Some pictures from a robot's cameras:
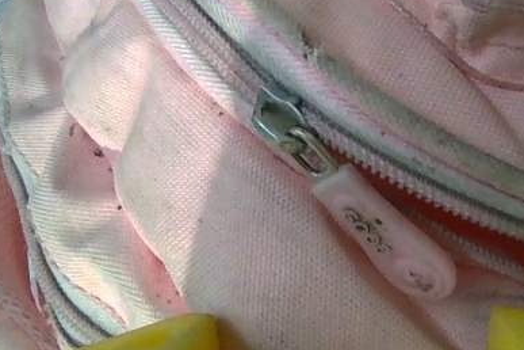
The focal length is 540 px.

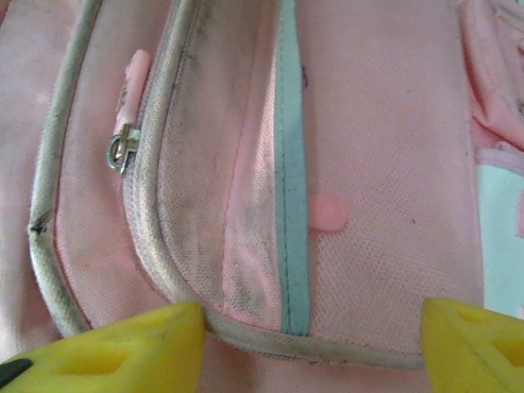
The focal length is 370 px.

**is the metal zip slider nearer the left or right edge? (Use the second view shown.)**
Left.

